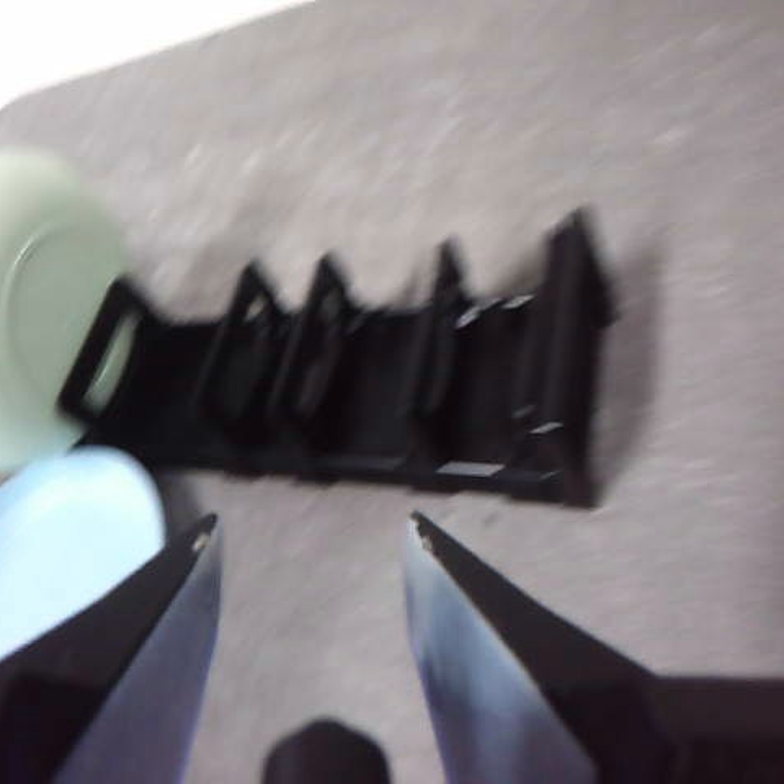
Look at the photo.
### To blur out the green plate at (x=17, y=252) for privacy, which half of the image can stay sharp, right or left?
right

### If you stood in front of the camera facing into its lens, which hand would be on the side of the green plate at (x=17, y=252): right or left?
right

